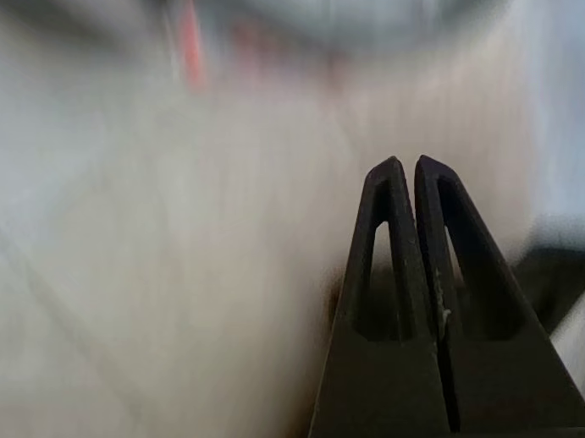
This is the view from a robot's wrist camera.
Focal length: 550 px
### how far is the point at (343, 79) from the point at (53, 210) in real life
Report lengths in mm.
284 mm.

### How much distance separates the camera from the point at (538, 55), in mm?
720 mm.

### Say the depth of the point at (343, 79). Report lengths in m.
0.540 m.

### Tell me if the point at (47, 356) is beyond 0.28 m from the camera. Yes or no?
Yes.

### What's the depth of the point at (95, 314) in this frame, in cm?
43.3 cm.

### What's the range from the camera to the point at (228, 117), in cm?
46.9 cm.

